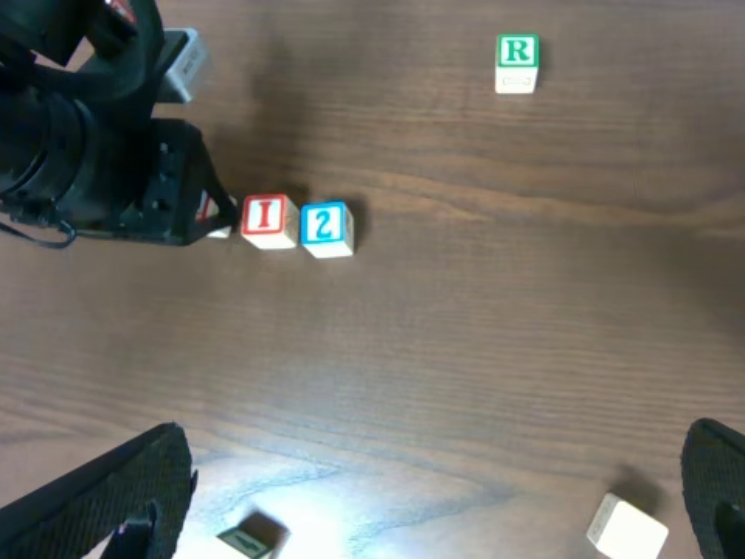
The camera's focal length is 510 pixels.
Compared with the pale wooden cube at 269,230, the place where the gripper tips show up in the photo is lower.
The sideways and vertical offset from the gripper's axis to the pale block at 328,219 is 70 millimetres left and 36 millimetres down.
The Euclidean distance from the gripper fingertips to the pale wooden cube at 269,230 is 280 millimetres.
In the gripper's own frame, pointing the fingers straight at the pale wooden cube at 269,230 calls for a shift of 111 millimetres left and 43 millimetres down.
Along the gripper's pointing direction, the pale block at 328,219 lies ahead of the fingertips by 256 millimetres.
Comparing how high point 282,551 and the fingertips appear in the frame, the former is lower.
